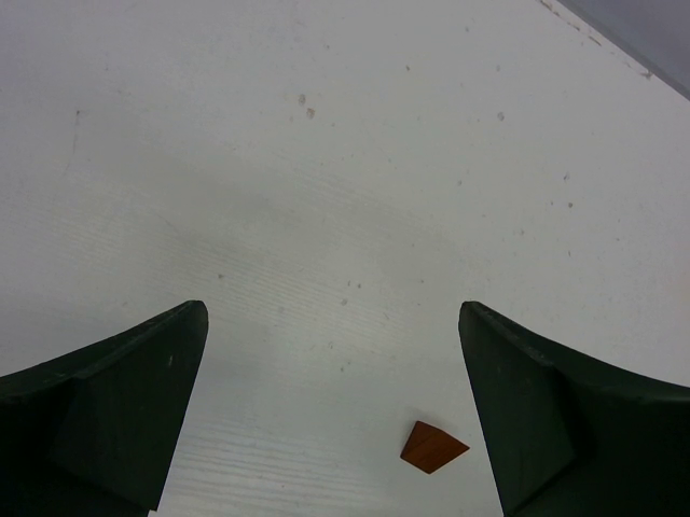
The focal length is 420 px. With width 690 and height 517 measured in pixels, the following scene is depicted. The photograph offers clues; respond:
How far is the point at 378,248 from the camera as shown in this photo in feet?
1.025

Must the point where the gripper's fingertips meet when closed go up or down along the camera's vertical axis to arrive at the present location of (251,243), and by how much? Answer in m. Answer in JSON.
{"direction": "up", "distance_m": 0.036}

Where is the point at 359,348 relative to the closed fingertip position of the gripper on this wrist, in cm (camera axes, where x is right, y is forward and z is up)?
(1.4, 14.8, -3.7)

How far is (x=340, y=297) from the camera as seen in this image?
29.5cm

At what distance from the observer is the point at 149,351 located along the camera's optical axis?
10.7cm

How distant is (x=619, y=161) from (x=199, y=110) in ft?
1.357

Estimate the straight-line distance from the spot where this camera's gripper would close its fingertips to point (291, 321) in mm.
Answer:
136

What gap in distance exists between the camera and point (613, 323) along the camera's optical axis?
1.335 feet

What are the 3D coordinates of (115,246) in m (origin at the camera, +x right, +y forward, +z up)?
(-0.138, 0.243, 0.009)

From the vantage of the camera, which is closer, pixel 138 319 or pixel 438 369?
pixel 138 319

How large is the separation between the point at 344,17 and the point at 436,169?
5.43 inches

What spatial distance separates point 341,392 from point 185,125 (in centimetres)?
20.4

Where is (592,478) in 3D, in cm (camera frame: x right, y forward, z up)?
(4.1, 7.1, -3.7)

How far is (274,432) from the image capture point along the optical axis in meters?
0.266

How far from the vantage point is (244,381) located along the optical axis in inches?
10.34

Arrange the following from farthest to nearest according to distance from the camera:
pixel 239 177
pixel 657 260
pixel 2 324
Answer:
pixel 657 260
pixel 239 177
pixel 2 324

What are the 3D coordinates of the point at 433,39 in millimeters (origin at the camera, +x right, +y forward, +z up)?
(70, 357, 191)

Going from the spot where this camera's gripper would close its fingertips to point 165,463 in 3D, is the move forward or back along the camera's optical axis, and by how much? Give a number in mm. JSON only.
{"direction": "back", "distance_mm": 31}

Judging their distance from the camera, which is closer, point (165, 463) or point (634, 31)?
point (165, 463)

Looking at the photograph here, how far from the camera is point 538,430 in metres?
0.090

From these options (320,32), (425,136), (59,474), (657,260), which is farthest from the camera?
(657,260)

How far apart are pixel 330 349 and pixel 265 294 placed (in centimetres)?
5.8

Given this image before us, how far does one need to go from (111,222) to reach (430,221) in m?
0.222

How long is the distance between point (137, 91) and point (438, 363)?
0.279m

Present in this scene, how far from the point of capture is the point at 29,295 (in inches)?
8.81

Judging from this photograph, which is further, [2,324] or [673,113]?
[673,113]

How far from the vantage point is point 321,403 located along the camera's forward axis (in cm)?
28.1
